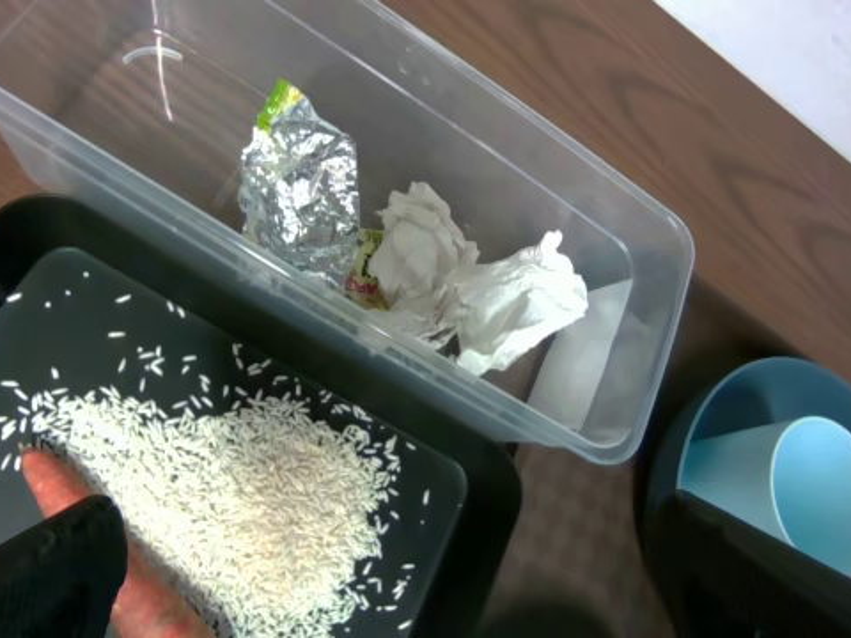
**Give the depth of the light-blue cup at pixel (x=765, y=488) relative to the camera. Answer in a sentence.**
The light-blue cup at pixel (x=765, y=488) sits about 10.8 inches away.

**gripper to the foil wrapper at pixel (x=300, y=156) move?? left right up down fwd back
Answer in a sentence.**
Travel 1.6 inches to the left, 0.8 inches up and 8.7 inches forward.

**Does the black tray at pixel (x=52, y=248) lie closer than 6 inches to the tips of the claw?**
Nope

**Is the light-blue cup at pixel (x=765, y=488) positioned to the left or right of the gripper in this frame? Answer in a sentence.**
I'd say right.

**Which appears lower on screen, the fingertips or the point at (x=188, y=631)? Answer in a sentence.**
The point at (x=188, y=631) is lower in the frame.

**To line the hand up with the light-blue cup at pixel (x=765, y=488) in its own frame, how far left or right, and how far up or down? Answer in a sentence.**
In the tool frame, pointing the fingers straight at the light-blue cup at pixel (x=765, y=488) calls for a shift of 7.3 inches to the right and 4.8 inches down.

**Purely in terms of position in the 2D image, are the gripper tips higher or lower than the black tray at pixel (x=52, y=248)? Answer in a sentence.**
In the 2D image, the gripper tips appear lower than the black tray at pixel (x=52, y=248).

